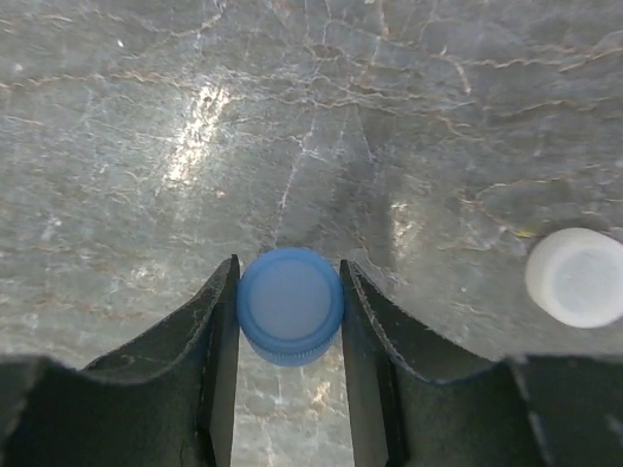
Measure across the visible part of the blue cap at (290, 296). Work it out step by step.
True span: about 3.3 cm
Edges: (290, 247), (290, 365)
Span in the image = 365 - 247 = 118 px
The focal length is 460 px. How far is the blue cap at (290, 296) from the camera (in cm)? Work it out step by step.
Depth = focal length * true span / span in the image = 460 * 3.3 / 118 = 12.9 cm
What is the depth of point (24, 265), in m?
0.178
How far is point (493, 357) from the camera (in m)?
0.169
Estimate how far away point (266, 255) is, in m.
0.136
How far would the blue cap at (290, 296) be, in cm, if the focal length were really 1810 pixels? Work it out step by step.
Depth = focal length * true span / span in the image = 1810 * 3.3 / 118 = 50.6 cm
